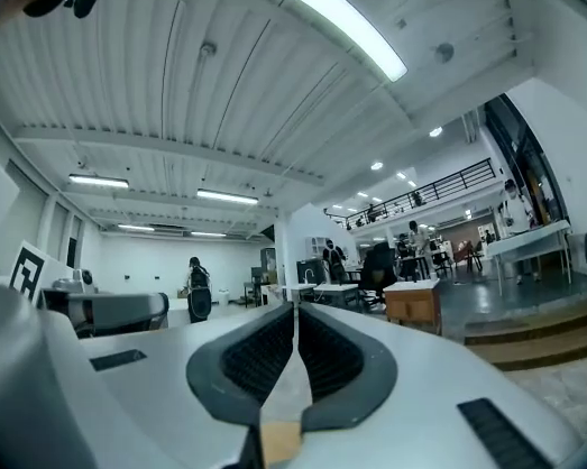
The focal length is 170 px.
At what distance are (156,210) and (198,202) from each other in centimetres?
149.9

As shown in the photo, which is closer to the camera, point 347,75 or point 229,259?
point 347,75

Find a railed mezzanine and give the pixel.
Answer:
(428, 187)

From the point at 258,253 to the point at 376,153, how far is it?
14.591 ft

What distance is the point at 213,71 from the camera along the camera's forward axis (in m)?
1.056

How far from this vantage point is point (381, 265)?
2.780m

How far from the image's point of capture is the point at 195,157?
1.969 meters

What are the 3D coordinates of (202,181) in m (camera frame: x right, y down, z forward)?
(-1.749, -0.996, 2.900)

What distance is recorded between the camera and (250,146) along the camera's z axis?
217.6 centimetres

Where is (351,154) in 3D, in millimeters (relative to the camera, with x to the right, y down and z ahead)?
(977, -1330, 2525)

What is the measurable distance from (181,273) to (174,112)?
450.0 cm

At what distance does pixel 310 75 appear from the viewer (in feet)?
4.029

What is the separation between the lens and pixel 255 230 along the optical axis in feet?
16.466

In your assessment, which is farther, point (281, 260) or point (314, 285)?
point (281, 260)

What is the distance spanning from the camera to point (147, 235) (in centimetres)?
415.5

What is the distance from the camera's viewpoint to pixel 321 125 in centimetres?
190.2

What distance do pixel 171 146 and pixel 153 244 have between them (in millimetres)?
3863

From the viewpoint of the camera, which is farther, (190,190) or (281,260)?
(281,260)
